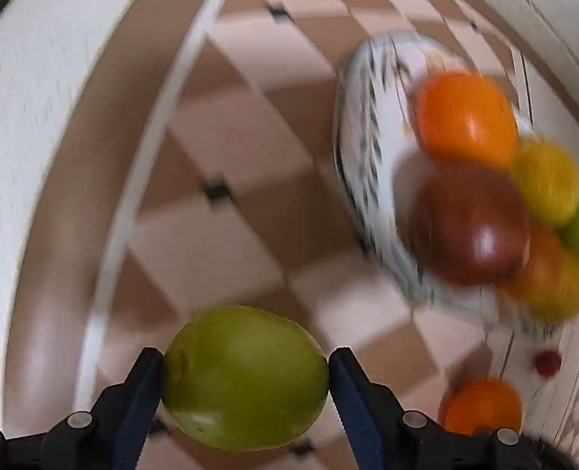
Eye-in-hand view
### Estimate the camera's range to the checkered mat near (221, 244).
154 millimetres

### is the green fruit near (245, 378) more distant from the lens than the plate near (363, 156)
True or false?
false

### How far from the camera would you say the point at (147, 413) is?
81 millimetres

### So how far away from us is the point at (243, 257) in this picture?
157 millimetres

